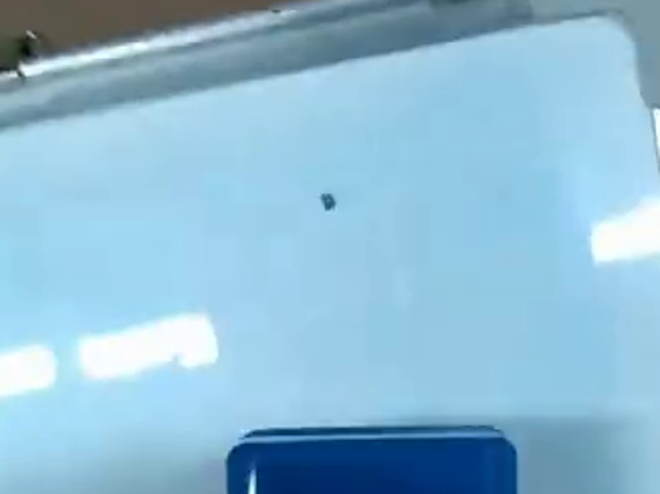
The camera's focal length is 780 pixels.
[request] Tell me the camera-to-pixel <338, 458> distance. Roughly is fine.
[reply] about 13 cm
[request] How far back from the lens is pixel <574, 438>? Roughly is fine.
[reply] about 17 cm
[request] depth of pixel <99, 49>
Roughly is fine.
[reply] about 21 cm
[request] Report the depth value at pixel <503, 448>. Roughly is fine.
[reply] about 13 cm
